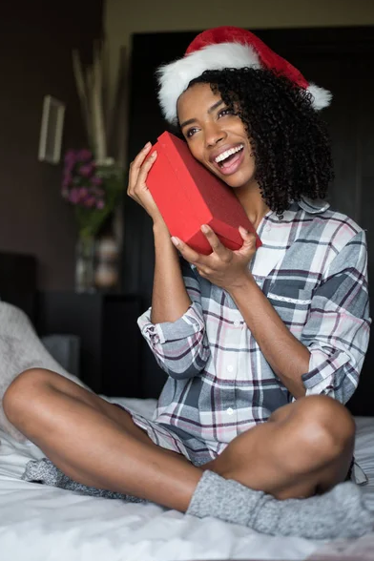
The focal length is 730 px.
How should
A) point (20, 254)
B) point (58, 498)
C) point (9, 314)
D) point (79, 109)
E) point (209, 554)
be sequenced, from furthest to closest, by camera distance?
point (79, 109)
point (20, 254)
point (9, 314)
point (58, 498)
point (209, 554)

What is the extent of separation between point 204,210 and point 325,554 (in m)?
0.60

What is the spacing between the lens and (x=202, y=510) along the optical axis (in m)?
1.02

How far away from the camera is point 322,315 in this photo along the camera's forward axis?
1.31 m

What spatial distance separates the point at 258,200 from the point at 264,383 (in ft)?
1.31

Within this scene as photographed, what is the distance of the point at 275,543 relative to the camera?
932 millimetres

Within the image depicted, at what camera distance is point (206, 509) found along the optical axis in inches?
40.2

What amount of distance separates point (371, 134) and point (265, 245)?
90.1 inches

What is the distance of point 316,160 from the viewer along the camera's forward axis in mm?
1497

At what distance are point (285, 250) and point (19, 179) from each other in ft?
5.93

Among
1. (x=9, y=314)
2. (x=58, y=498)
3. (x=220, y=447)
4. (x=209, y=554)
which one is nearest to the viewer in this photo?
(x=209, y=554)

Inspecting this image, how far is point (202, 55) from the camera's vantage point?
5.08 feet

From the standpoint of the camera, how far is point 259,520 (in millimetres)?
979

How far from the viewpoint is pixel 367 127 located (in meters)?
3.51

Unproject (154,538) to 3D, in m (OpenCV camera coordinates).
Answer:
(-0.04, 0.34, 0.97)

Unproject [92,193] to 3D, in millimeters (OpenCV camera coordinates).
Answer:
(-435, -400, 3352)

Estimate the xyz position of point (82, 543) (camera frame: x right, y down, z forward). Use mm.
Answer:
(-138, 348, 968)

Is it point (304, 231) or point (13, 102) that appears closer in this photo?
point (304, 231)

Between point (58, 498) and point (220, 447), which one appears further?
point (220, 447)

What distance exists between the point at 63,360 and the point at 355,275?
1502mm

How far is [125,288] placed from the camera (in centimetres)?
373

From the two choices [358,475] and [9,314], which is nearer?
[358,475]

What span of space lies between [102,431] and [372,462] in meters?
0.71
